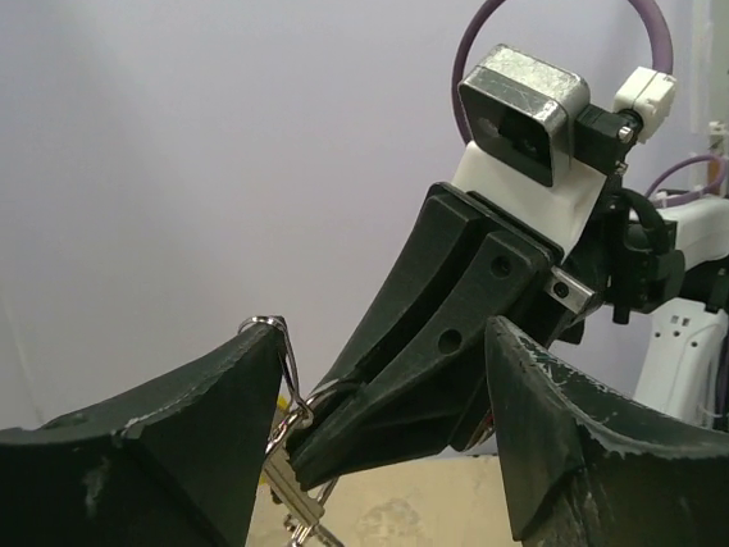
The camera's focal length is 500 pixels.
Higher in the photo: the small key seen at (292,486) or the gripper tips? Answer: the gripper tips
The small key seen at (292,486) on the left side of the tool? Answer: yes
